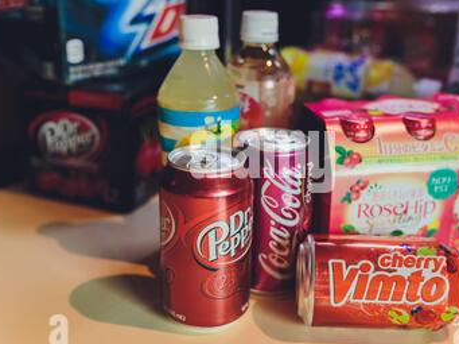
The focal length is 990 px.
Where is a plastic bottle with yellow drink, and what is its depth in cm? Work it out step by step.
Location: (197, 91)
Edge pixels: (194, 143), (202, 15)
Size in the image = sqrt((202 - 194)^2 + (143 - 15)^2) = 128 px
Physical size: about 10.7 cm
Distance = focal length * physical size / size in the image = 990 * 10.7 / 128 = 82.8 cm
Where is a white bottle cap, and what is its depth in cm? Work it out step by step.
Location: (199, 33)
Edge pixels: (181, 26), (220, 42)
Size in the image = sqrt((220 - 181)^2 + (42 - 26)^2) = 42 px
Physical size: about 3.4 cm
Distance = focal length * physical size / size in the image = 990 * 3.4 / 42 = 80.1 cm
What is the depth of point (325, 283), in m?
0.748
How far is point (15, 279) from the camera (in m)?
0.825
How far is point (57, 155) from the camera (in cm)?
96.9
